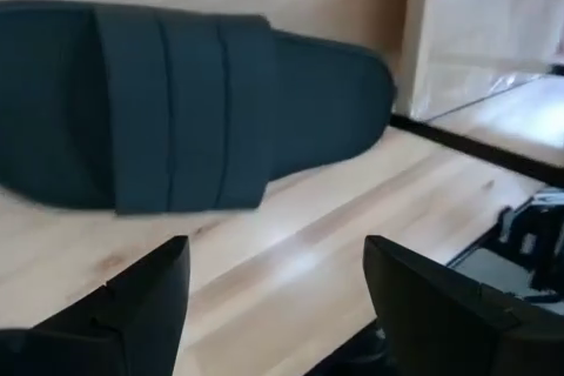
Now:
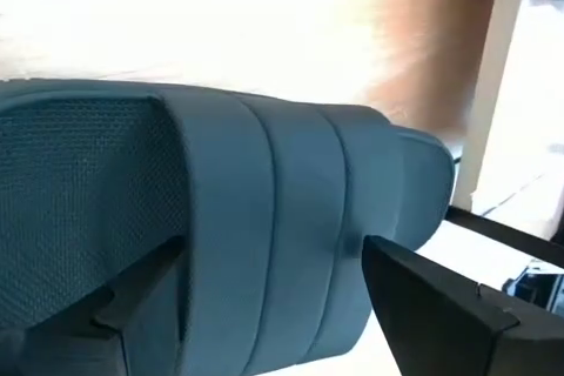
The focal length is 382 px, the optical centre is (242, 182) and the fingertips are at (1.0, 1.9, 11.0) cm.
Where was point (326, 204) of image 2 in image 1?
[210, 94]
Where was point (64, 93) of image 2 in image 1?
[27, 7]
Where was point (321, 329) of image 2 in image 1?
[223, 184]
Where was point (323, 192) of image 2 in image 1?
[206, 84]
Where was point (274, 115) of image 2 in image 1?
[173, 25]
